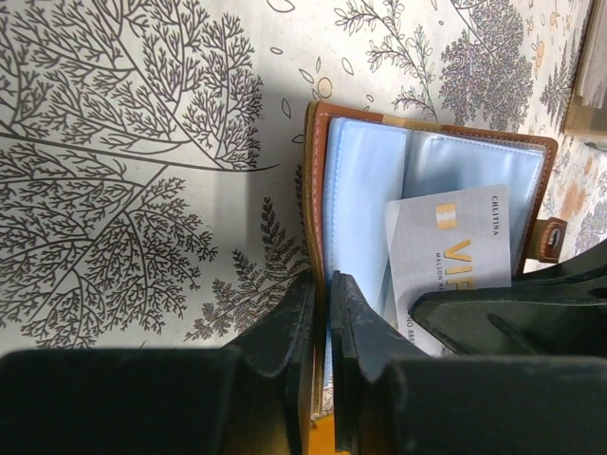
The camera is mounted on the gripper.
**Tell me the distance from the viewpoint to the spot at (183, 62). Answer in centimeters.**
Roughly 11.5 centimetres.

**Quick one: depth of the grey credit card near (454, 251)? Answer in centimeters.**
Roughly 18.1 centimetres.

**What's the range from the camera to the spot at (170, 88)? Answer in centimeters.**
It's roughly 11.4 centimetres from the lens.

